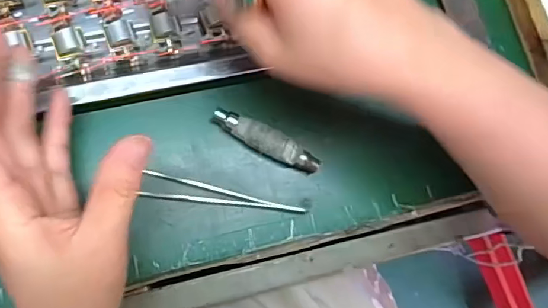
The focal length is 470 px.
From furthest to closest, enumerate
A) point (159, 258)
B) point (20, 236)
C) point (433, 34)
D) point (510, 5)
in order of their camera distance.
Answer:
1. point (510, 5)
2. point (159, 258)
3. point (433, 34)
4. point (20, 236)

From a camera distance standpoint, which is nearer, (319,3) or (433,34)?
(319,3)

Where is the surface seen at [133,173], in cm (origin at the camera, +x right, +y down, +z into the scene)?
(-6.2, 0.9, 20.2)

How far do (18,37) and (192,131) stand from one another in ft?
0.389

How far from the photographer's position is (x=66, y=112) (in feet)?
0.795

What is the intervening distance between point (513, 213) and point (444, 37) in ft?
0.378

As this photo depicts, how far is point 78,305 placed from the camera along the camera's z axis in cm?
19.2

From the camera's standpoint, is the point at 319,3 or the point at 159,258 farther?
the point at 159,258

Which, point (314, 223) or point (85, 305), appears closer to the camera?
point (85, 305)

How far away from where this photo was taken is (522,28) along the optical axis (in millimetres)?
349

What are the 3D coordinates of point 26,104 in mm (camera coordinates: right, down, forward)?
(-123, -25, 222)

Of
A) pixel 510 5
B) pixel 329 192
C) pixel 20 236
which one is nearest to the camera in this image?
pixel 20 236

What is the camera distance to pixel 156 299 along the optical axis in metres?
0.316

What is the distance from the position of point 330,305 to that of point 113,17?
311 millimetres

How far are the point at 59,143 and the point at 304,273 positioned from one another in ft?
0.623

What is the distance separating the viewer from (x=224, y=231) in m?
0.290

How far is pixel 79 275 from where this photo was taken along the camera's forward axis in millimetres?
188

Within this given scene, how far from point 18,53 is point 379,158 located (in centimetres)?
22.3

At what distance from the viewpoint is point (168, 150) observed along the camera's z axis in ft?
0.948

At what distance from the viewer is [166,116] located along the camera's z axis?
288 mm

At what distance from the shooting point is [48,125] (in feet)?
0.774

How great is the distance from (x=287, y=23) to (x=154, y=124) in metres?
0.122

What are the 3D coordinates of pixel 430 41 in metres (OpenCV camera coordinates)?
(0.068, -0.050, 0.219)
